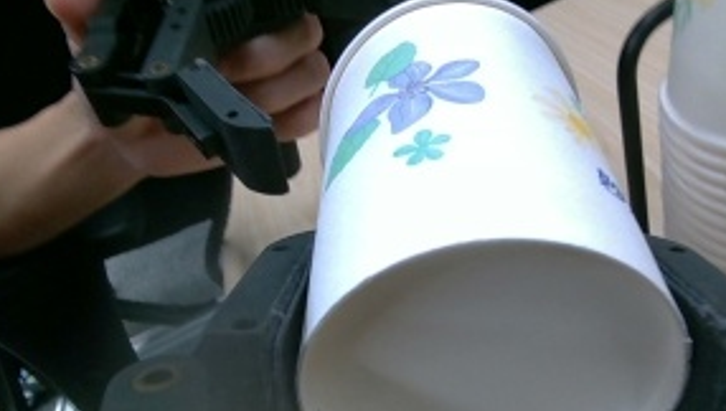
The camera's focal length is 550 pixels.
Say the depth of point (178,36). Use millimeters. 174 millimetres
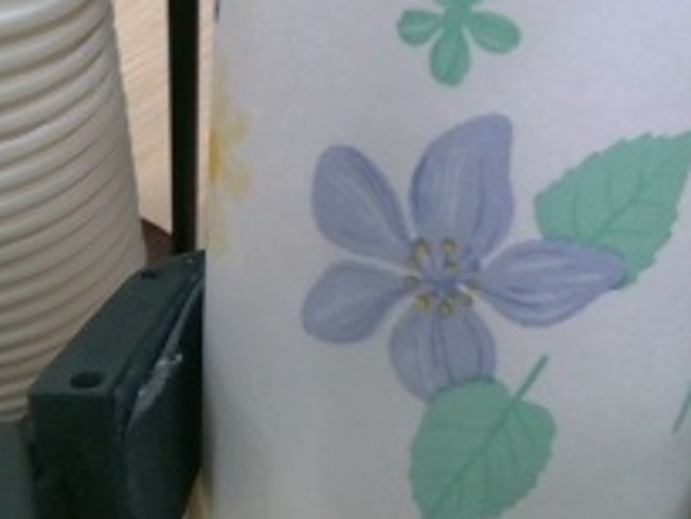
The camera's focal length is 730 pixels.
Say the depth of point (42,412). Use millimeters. 62 millimetres
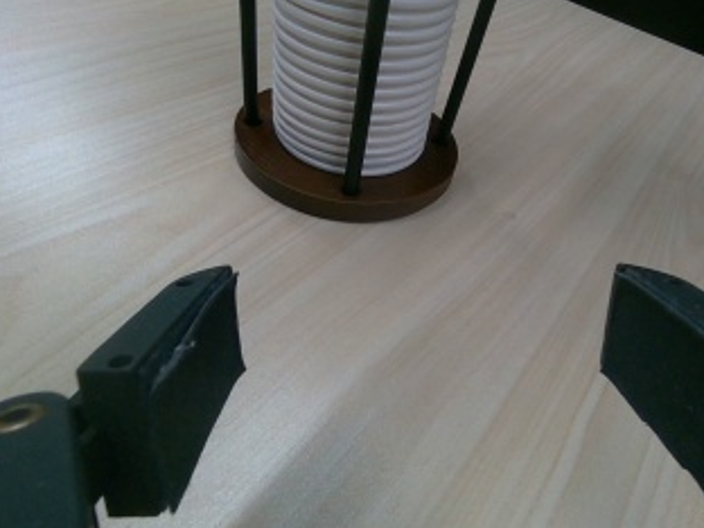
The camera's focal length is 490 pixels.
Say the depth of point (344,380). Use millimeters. 157 millimetres
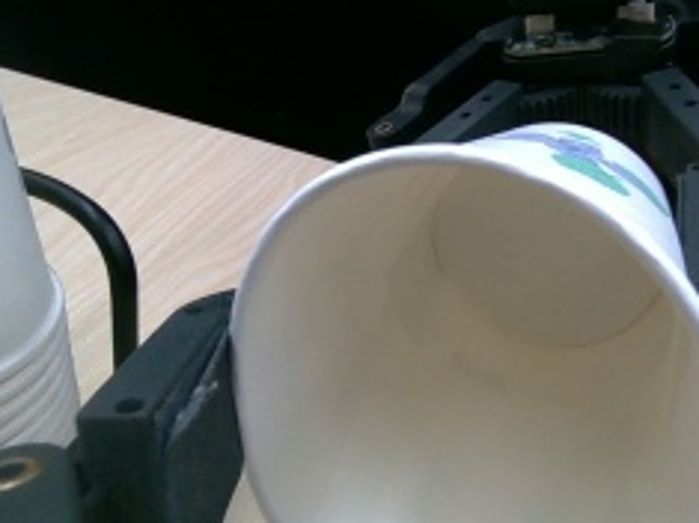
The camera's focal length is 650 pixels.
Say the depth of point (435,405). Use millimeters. 108 millimetres
